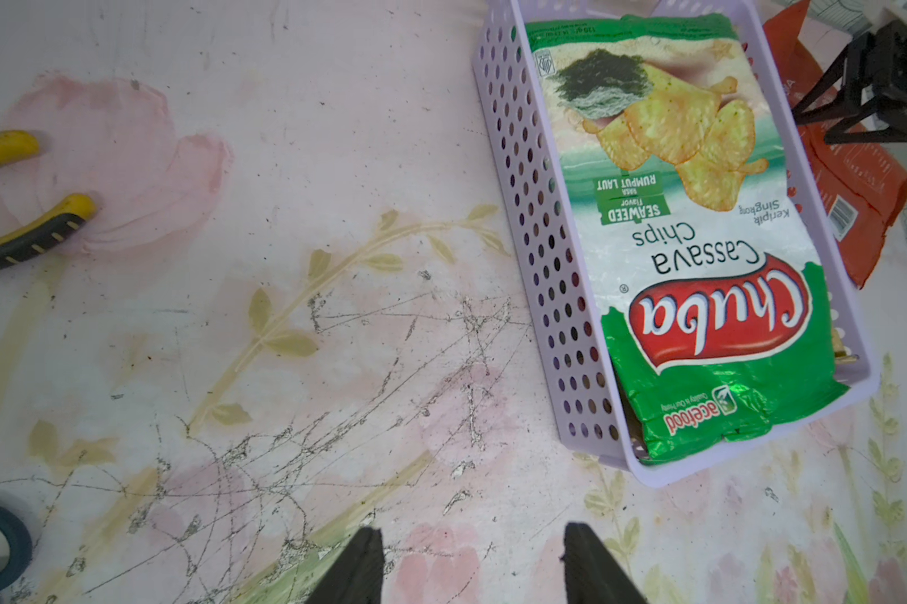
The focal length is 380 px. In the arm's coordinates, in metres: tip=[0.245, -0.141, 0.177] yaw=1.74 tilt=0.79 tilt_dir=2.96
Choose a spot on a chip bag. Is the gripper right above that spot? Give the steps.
Chip bag: at (705, 272)
Going straight down, the gripper lands at: (392, 483)
Offset right in the image ≈ 0.184 m
Offset up in the image ≈ 0.122 m
Image right, in the arm's axes = (cos(yaw), sin(yaw)) = (cos(1.74), sin(1.74)) = (-0.168, 0.986)
Image up, in the arm's axes = (-sin(yaw), cos(yaw)) = (-0.986, -0.168)
Move = offset right · image right + offset up · image up = 0.184 · (-0.168, 0.986) + 0.122 · (-0.986, -0.168) = (-0.151, 0.161) m
New position = tip + move = (0.245, -0.141) + (-0.151, 0.161) = (0.094, 0.020) m
Distance to move = √((-0.151)² + 0.161²) = 0.221 m
Lined up (within 0.02 m)? 0.221 ≥ 0.02, so no
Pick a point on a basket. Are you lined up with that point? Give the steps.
Basket: at (591, 426)
Going straight down, the gripper lands at: (392, 483)
Offset right in the image ≈ 0.117 m
Offset up in the image ≈ 0.032 m
Image right, in the arm's axes = (cos(yaw), sin(yaw)) = (cos(1.74), sin(1.74)) = (-0.168, 0.986)
Image up, in the arm's axes = (-sin(yaw), cos(yaw)) = (-0.986, -0.168)
Move = offset right · image right + offset up · image up = 0.117 · (-0.168, 0.986) + 0.032 · (-0.986, -0.168) = (-0.051, 0.110) m
New position = tip + move = (0.245, -0.141) + (-0.051, 0.110) = (0.194, -0.031) m
Distance to move = √((-0.051)² + 0.110²) = 0.121 m
Lined up (within 0.02 m)? 0.121 ≥ 0.02, so no
